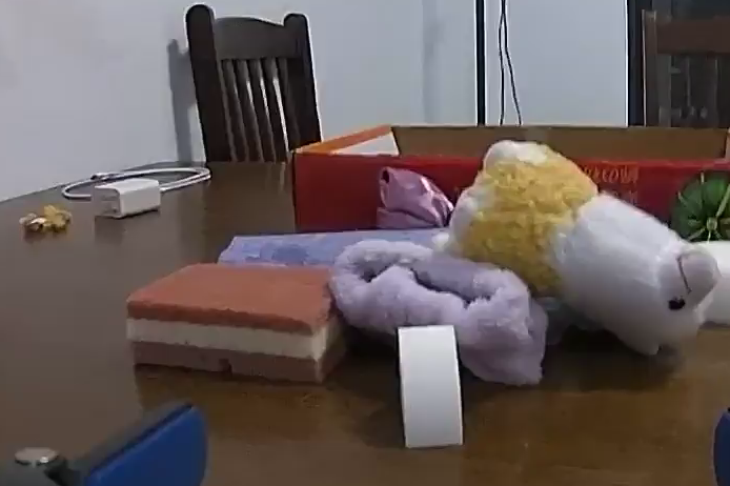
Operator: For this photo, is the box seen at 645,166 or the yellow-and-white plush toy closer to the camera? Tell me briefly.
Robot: I'd say the yellow-and-white plush toy.
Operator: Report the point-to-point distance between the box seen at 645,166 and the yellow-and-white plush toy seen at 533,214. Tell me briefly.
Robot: Looks like 7.6 inches.
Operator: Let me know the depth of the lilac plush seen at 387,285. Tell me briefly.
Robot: Somewhere near 12.6 inches.
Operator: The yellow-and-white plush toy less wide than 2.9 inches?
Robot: yep
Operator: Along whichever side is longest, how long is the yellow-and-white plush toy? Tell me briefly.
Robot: 4.3 inches or so.
